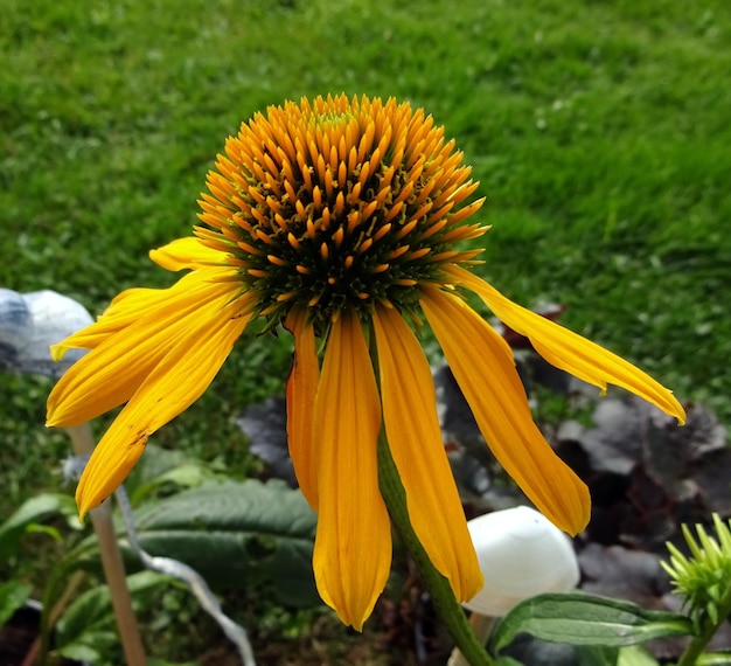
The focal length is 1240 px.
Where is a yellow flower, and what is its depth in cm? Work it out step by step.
Location: (356, 302)
Edge pixels: (202, 217), (580, 526)
Apparent size = sqrt((580 - 202)**2 + (526 - 217)**2) = 488 px
Actual size ~ 6.8 cm
Distance = focal length * actual size / apparent size = 1240 * 6.8 / 488 = 17.3 cm
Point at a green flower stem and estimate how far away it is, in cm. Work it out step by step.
Location: (425, 562)
Edge pixels: (381, 429), (477, 665)
Apparent size = sqrt((477 - 381)**2 + (665 - 429)**2) = 255 px
Actual size ~ 3.4 cm
Distance = focal length * actual size / apparent size = 1240 * 3.4 / 255 = 16.5 cm
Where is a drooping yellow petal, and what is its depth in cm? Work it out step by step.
Location: (348, 478)
Edge pixels: (343, 312), (355, 628)
Apparent size = sqrt((355 - 343)**2 + (628 - 312)**2) = 316 px
Actual size ~ 4.0 cm
Distance = focal length * actual size / apparent size = 1240 * 4.0 / 316 = 15.7 cm
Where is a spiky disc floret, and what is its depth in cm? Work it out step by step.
Location: (339, 206)
Edge pixels: (199, 215), (481, 201)
Apparent size = sqrt((481 - 199)**2 + (215 - 201)**2) = 282 px
Actual size ~ 4.0 cm
Distance = focal length * actual size / apparent size = 1240 * 4.0 / 282 = 17.6 cm
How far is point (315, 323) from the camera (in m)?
0.175
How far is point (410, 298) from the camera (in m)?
0.176
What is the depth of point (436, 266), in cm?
17.9
